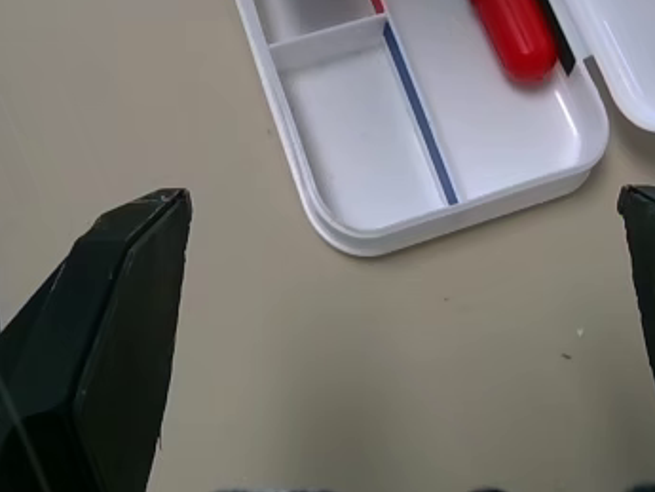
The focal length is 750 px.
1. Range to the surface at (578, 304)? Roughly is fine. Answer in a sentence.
It's about 0.21 m away.
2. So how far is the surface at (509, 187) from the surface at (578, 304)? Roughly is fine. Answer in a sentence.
They're about 0.04 m apart.
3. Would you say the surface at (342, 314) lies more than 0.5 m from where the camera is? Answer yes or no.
no
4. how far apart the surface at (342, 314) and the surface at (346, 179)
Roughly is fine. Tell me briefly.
~0.04 m
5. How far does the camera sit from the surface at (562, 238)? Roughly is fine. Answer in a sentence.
It's 0.21 m away.
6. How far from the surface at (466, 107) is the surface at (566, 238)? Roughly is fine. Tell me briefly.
Around 0.05 m.
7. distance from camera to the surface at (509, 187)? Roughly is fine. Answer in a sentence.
It's roughly 0.21 m from the lens.
